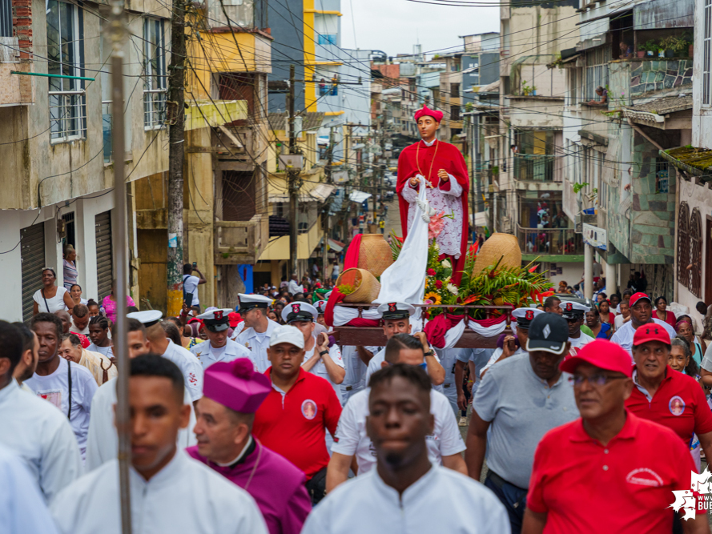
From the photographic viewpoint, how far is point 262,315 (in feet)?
29.2

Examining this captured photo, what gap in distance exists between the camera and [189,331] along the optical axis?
11664 millimetres

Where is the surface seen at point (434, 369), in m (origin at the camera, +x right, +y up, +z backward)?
(0.58, -0.76, -6.94)

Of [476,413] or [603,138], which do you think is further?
[603,138]

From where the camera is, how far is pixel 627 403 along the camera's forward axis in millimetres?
5616

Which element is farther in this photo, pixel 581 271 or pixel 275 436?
pixel 581 271

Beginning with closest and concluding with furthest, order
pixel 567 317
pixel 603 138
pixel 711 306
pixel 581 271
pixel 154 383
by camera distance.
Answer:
1. pixel 154 383
2. pixel 567 317
3. pixel 711 306
4. pixel 603 138
5. pixel 581 271

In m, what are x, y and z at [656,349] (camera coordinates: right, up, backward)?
(1.80, -0.49, -5.57)

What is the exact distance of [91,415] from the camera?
4.22 m

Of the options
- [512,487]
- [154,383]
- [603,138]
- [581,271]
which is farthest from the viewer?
[581,271]

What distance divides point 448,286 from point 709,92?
7551mm

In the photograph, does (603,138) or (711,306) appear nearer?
(711,306)

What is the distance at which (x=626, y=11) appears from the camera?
77.7ft

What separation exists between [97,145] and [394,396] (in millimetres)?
13021

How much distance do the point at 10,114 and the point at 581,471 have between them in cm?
1020

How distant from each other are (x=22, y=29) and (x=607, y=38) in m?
17.3

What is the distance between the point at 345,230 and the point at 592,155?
95.6 feet

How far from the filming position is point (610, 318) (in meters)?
13.9

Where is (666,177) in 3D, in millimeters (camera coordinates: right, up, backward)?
(7861, 2269, -23471)

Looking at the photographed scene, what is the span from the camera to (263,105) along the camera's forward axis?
102 feet

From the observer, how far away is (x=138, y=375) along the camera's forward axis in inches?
130

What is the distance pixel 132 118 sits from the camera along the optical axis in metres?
16.6

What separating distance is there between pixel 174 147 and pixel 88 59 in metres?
2.22
